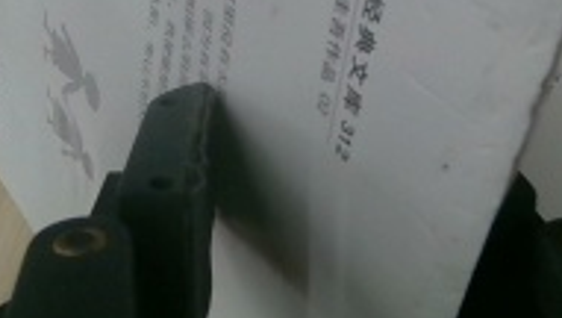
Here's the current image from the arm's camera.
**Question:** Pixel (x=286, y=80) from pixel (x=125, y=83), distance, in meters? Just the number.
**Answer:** 0.065

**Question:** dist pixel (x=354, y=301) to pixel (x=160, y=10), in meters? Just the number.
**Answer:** 0.066

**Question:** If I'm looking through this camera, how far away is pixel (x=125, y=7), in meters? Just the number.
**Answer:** 0.135

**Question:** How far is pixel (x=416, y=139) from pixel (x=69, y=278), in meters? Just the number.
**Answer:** 0.042

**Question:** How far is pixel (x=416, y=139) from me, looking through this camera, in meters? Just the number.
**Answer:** 0.076

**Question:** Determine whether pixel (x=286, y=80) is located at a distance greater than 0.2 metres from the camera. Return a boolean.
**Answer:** False

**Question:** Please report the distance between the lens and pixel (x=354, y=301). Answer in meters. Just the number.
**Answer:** 0.089

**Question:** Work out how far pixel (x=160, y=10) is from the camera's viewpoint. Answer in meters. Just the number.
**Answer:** 0.120

